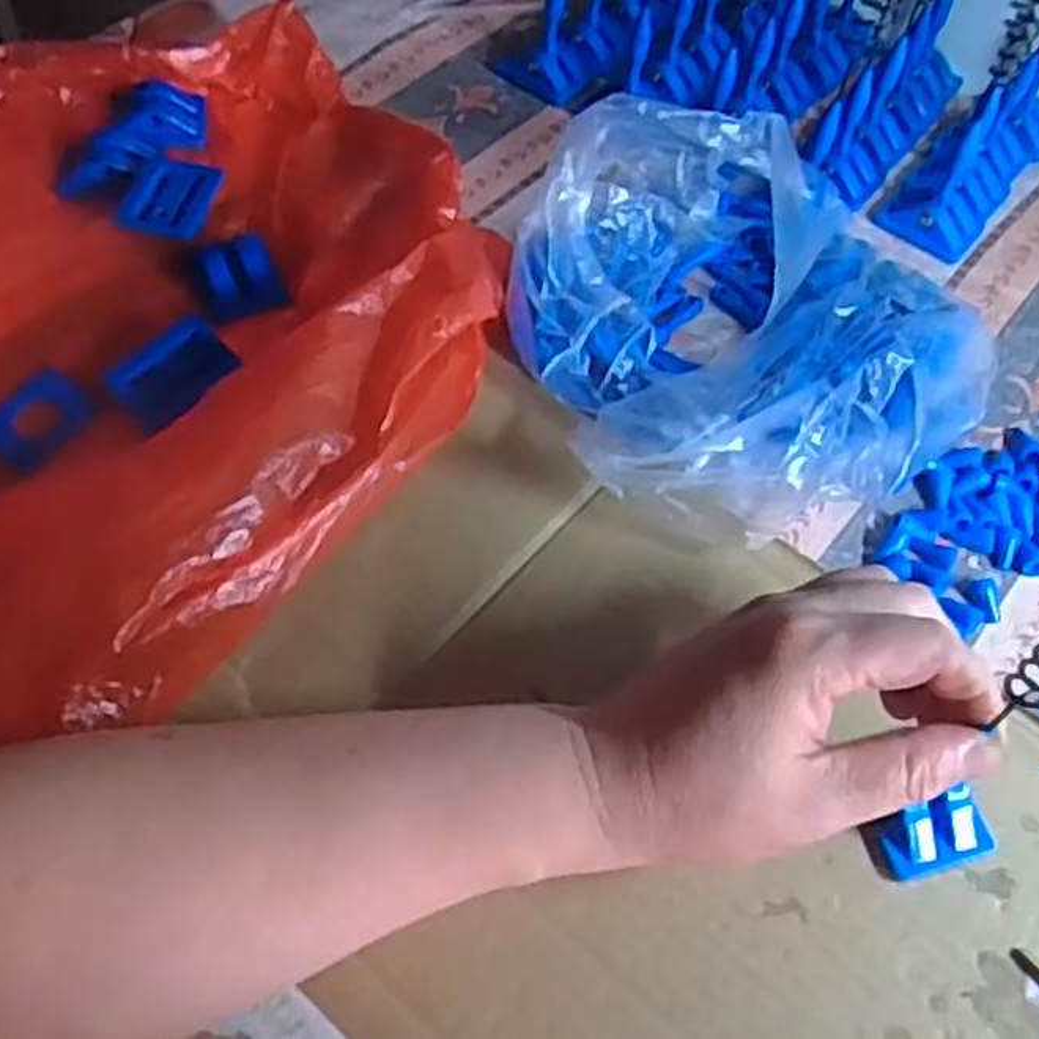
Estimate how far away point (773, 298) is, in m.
0.378
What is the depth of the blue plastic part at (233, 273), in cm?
44.0
